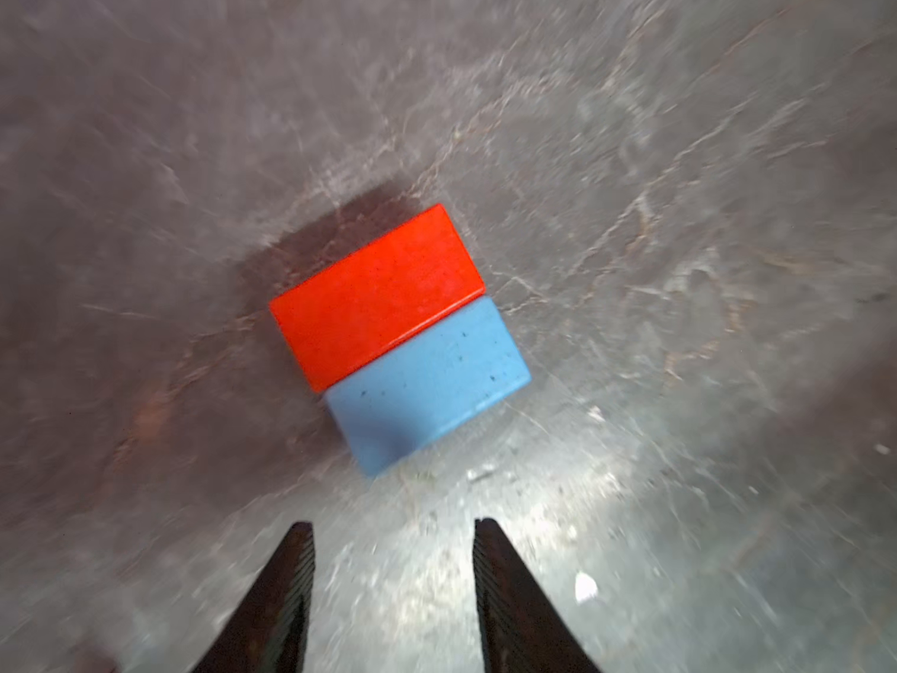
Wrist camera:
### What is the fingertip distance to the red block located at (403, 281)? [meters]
It measures 0.064 meters.

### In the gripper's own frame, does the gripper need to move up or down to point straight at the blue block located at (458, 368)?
Move up.

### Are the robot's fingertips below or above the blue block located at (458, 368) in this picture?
The robot's fingertips appear below the blue block located at (458, 368) in the picture.

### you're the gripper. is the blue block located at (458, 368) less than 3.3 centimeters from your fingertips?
No.

